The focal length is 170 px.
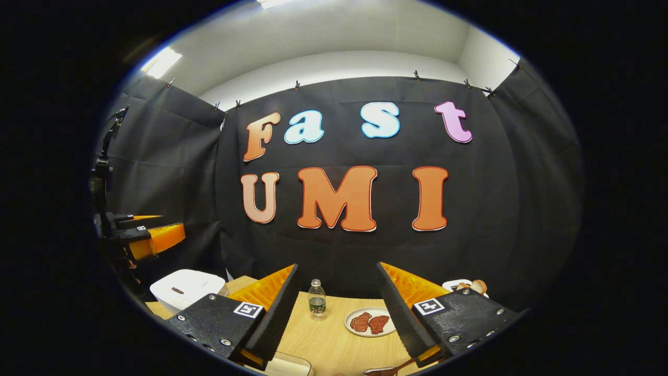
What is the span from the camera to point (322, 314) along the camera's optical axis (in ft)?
1.531

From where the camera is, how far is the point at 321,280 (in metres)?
0.764

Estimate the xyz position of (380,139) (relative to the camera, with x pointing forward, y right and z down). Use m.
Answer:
(0.750, 0.216, -0.286)

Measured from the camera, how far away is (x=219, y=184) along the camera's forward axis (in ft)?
3.407

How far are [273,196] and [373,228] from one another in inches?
22.24

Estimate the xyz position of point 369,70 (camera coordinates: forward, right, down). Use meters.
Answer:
(0.970, 0.273, -1.087)

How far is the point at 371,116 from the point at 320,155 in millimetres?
351

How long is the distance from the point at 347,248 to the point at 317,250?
0.499ft

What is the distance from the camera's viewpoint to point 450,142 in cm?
65.9

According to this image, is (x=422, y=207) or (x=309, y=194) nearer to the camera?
(x=422, y=207)

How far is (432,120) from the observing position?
2.269 feet

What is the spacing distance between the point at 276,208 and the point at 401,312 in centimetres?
87.7

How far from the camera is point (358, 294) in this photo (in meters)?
0.703

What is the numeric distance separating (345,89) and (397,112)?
1.195 ft

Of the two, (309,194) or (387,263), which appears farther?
(309,194)

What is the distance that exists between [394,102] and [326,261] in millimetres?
1005

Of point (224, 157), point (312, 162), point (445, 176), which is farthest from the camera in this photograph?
point (224, 157)

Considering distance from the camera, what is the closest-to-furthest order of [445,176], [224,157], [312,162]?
[445,176] → [312,162] → [224,157]

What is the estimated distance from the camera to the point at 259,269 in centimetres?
92.5

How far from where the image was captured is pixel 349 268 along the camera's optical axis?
73.0 cm

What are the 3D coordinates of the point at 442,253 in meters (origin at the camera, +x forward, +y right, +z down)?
(0.610, 0.496, 0.320)

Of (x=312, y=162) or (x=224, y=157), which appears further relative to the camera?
(x=224, y=157)

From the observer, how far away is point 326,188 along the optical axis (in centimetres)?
78.3
